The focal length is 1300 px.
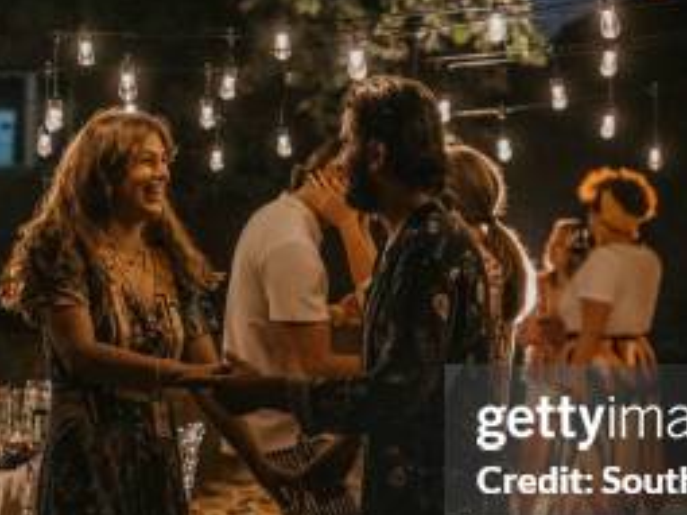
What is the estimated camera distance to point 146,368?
310 centimetres

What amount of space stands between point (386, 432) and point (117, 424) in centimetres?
78

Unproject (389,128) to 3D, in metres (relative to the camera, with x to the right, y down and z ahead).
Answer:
(0.10, -0.29, 2.88)

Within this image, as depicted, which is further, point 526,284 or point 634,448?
point 634,448

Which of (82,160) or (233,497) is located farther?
(233,497)

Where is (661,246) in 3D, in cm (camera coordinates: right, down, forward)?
(501, -17, 2074)

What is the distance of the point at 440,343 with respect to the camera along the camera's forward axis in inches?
108

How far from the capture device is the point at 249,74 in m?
10.7

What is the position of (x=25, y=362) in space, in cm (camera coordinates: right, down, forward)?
(-278, 92, 1131)

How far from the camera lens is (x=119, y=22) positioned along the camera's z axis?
10323mm

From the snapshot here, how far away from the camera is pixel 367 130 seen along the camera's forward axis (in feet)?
9.51

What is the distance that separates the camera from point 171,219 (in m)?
3.51

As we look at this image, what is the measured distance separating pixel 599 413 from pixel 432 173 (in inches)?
148

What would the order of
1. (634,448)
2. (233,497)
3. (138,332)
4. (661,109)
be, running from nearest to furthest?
1. (138,332)
2. (634,448)
3. (233,497)
4. (661,109)

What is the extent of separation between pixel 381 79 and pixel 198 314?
2.99 feet

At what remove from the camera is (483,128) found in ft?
51.3

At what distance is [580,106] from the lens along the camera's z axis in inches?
856

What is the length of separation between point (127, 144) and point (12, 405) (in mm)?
2178

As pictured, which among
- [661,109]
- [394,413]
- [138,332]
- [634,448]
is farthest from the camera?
[661,109]

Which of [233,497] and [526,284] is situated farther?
[233,497]

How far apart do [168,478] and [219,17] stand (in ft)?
25.5

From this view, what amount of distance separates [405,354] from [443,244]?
25cm

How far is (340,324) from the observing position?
426 cm
